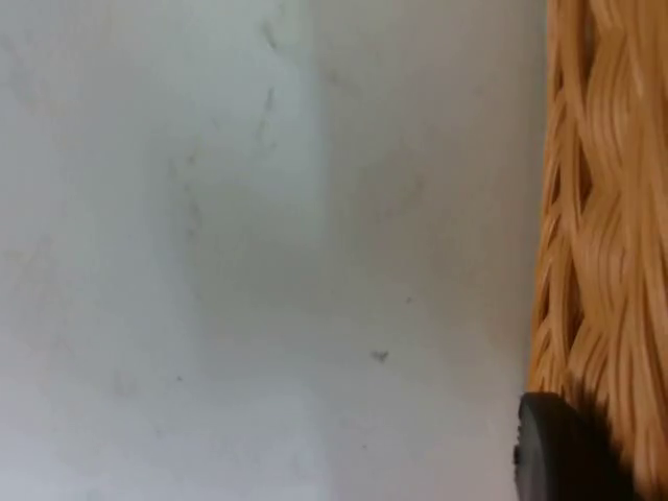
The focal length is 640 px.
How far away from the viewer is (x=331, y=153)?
0.145m

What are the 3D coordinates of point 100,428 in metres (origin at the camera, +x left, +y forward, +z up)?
(0.052, 0.141, -0.036)

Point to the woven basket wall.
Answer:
(600, 209)

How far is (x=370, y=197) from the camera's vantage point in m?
0.148

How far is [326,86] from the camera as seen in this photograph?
14.2cm

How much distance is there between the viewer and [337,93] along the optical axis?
0.143m

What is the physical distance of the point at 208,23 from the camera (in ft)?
0.445

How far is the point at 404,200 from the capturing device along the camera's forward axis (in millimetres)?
150

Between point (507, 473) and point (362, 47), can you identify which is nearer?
point (362, 47)

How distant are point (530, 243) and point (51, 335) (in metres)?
0.112

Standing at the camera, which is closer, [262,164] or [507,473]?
[262,164]

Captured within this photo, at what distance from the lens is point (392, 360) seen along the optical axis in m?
0.155

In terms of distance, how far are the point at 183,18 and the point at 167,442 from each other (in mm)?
92

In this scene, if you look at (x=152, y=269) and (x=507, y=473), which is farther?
(x=507, y=473)

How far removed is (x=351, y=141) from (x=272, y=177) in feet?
0.064

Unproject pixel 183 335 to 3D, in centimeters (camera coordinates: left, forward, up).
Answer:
(3.5, 14.3, -1.6)

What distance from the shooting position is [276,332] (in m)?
0.148

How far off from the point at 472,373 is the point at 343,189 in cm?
5.6
